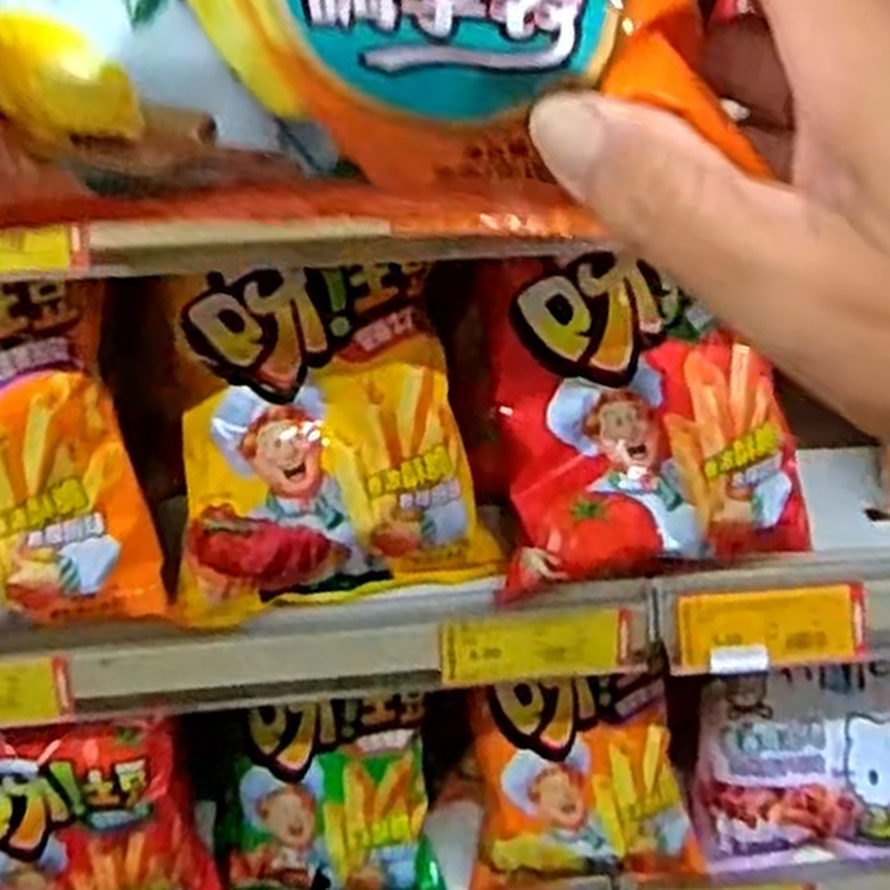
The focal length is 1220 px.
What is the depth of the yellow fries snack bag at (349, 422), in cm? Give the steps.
Edges: (327, 268), (327, 600)
True span ≈ 16.4 cm
Apparent span = 600 − 268 = 332 px
Depth = focal length × true span / apparent span = 1220 × 16.4 / 332 = 60.3 cm
